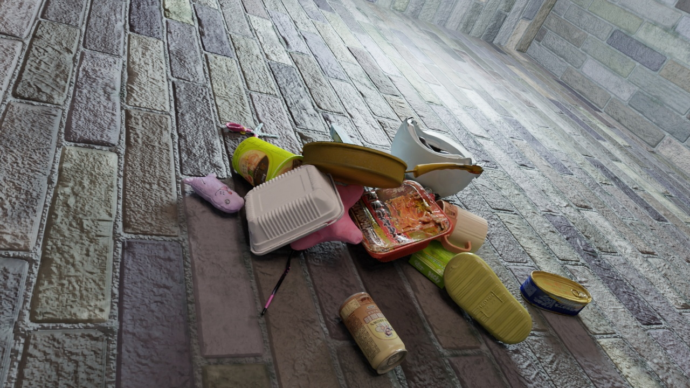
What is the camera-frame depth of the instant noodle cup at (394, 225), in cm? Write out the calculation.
Edge pixels: (361, 243), (442, 210)
Actual size parallel to the image plane ≈ 17.2 cm
Size in the image = √((442 - 361)² + (243 - 210)²) = 87 px
Focal length ≈ 490 px
Distance = focal length · actual size / size in the image = 490 · 17.2 / 87 = 96.9 cm
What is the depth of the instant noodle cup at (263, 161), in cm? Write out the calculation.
Edge pixels: (240, 143), (297, 166)
Actual size parallel to the image plane ≈ 12.3 cm
Size in the image = √((297 - 240)² + (166 - 143)²) = 61 px
Distance = focal length · actual size / size in the image = 490 · 12.3 / 61 = 98.8 cm
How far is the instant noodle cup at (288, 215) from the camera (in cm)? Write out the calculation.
Edge pixels: (247, 225), (335, 186)
Actual size parallel to the image plane ≈ 16.7 cm
Size in the image = √((335 - 247)² + (225 - 186)²) = 96 px
Distance = focal length · actual size / size in the image = 490 · 16.7 / 96 = 85.2 cm
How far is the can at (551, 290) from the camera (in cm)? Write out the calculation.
Edge pixels: (523, 283), (587, 304)
Actual size parallel to the image plane ≈ 14.4 cm
Size in the image = √((587 - 523)² + (304 - 283)²) = 67 px
Distance = focal length · actual size / size in the image = 490 · 14.4 / 67 = 105.3 cm
